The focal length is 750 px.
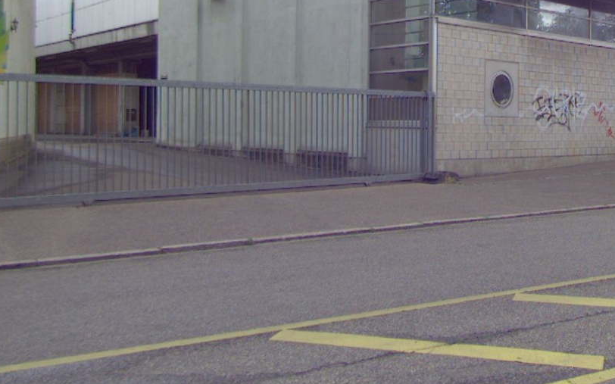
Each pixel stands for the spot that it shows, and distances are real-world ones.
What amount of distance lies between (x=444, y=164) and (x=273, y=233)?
8.59 m

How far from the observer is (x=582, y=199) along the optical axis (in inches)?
495

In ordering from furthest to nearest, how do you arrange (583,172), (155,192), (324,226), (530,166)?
(530,166) > (583,172) > (155,192) > (324,226)

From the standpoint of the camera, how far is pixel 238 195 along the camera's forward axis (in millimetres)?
13221

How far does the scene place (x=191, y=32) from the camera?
26219mm

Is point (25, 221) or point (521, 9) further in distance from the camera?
point (521, 9)

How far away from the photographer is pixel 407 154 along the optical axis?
58.1 ft

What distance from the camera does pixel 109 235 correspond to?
9883 mm

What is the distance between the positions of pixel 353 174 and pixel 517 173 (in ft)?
13.0

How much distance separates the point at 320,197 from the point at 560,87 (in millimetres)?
10276

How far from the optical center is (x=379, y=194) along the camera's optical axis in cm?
1342

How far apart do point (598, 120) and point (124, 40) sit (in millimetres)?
25461

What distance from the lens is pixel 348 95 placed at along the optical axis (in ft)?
63.2

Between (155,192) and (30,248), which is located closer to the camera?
(30,248)

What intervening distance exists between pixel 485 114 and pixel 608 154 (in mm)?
4988

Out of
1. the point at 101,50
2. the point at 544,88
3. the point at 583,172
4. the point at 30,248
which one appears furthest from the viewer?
the point at 101,50

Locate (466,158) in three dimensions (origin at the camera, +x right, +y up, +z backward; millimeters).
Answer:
(3922, 765, -18007)

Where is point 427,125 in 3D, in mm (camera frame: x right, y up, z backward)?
(2775, 1452, -16964)

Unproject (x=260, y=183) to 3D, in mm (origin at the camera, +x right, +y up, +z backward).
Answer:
(-843, 161, -14594)

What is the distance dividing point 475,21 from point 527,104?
2877 millimetres

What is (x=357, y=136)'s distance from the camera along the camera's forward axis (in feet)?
62.6

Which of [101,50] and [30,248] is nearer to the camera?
[30,248]

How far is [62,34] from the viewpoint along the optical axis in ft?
136
